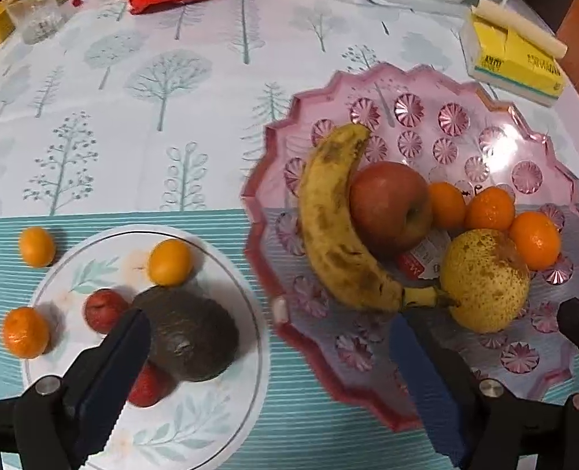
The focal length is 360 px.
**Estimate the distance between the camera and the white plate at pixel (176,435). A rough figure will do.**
8 inches

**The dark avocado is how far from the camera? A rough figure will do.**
8 inches

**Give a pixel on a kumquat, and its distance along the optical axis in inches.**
(169,262), 9 inches

